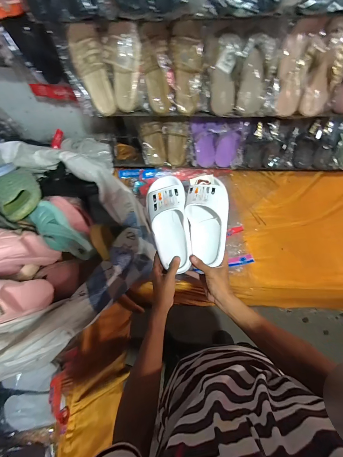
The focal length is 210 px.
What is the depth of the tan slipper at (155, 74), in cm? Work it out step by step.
Opposite edges: (152, 22), (157, 114)
Physical size parallel to the image plane ≈ 26.8 cm
Size in pixels = √((157 − 152)² + (114 − 22)²) = 92 px
Distance from the camera = focal length × physical size / size in pixels = 210 × 26.8 / 92 = 61.2 cm
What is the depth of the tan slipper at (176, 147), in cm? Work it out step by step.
Opposite edges: (176, 122), (178, 166)
Physical size parallel to the image plane ≈ 18.0 cm
Size in pixels = √((178 − 176)² + (166 − 122)²) = 44 px
Distance from the camera = focal length × physical size / size in pixels = 210 × 18.0 / 44 = 85.9 cm
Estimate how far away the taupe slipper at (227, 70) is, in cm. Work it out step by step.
Opposite edges: (230, 33), (219, 116)
Physical size parallel to the image plane ≈ 24.1 cm
Size in pixels = √((230 − 219)² + (116 − 33)²) = 84 px
Distance from the camera = focal length × physical size / size in pixels = 210 × 24.1 / 84 = 60.2 cm
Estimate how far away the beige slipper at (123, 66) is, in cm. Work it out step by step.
Opposite edges: (123, 20), (123, 112)
Physical size parallel to the image plane ≈ 26.5 cm
Size in pixels = 112 − 20 = 92 px
Distance from the camera = focal length × physical size / size in pixels = 210 × 26.5 / 92 = 60.5 cm
